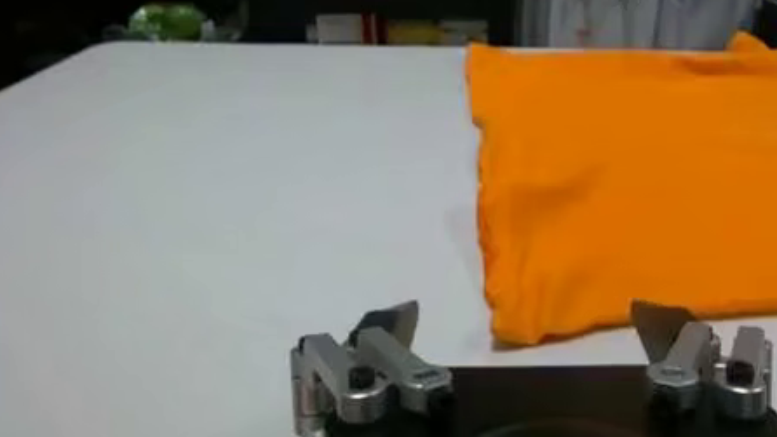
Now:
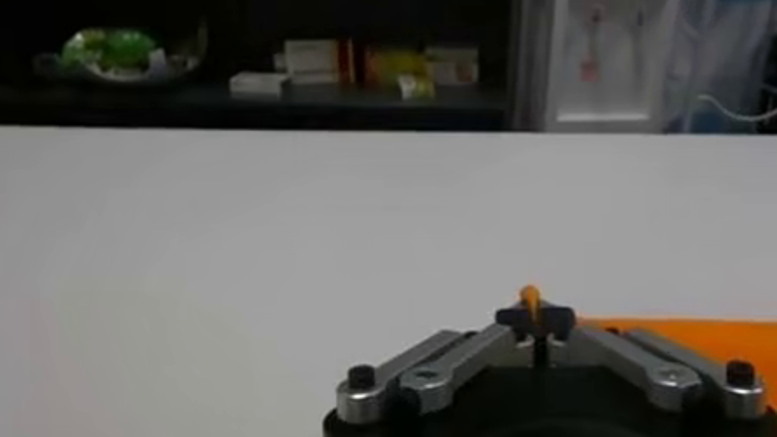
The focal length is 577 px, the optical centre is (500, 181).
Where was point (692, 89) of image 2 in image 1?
hidden
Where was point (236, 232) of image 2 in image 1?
[315, 93]
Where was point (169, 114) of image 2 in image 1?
hidden
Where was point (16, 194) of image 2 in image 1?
[169, 75]
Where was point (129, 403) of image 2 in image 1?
[272, 154]
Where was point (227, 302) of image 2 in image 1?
[316, 121]
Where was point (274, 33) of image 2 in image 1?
[306, 9]
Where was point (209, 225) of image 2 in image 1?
[297, 90]
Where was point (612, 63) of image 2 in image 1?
[604, 30]
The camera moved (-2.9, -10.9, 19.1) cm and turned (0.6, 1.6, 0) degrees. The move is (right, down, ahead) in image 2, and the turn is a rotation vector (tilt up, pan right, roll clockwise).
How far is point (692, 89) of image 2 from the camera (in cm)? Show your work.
Match in image 1: hidden, so can't triangulate
Depth ≈ 154.3 cm
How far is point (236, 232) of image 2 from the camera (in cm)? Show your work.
Match in image 1: (315, 93)
Lens distortion: small
With the camera's turn undone = (315, 93) rotated by (-0.6, -1.6, 0) degrees = (297, 98)
Parallax in y = 98 - 232 = -134 px
Pixels from centre = 98 - 181 = -83 px
Depth = (focal length * move down - pixels from centre * move ahead) / parallax = (577 * (-10.9) - (-83) * 19.1) / (-134) = (-6289.3 - (-1585.3)) / (-134) = -4704 / (-134) = 35.1 cm
